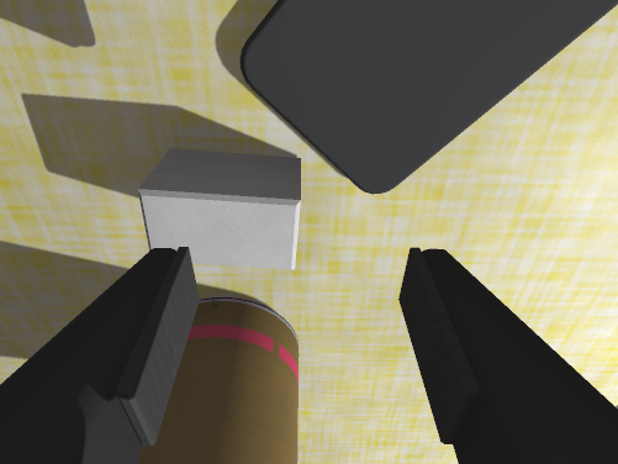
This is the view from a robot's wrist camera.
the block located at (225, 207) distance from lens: 4.5 in.
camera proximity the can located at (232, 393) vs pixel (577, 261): The can located at (232, 393).
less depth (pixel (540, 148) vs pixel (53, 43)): Pixel (53, 43).
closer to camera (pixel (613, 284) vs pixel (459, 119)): Pixel (459, 119).
